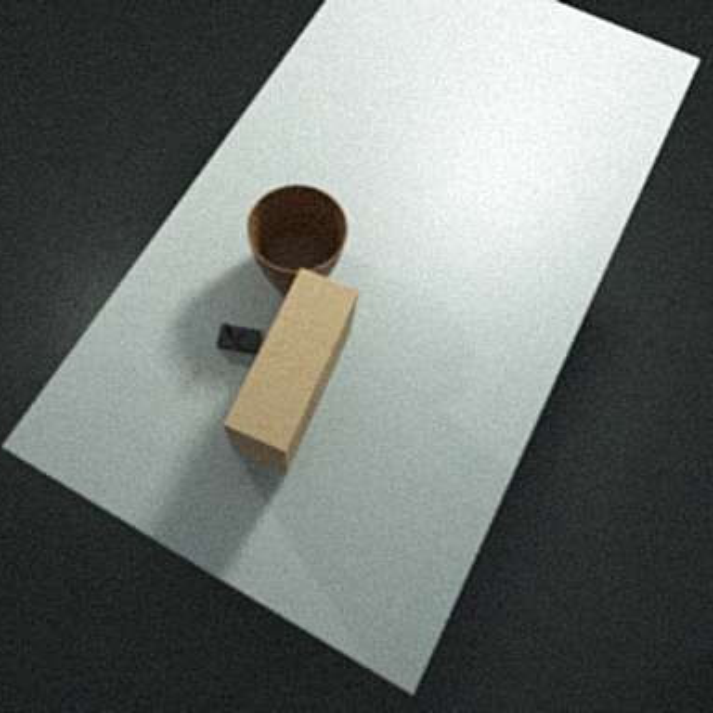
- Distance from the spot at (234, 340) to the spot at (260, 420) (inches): 8.5 in
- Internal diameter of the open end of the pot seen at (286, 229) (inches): 5.8 in
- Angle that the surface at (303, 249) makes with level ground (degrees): 0°
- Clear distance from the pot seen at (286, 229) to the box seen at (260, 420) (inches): 0.5 in
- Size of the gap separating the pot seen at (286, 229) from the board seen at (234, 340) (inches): 3.0 in
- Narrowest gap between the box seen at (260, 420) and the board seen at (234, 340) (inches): 1.2 in
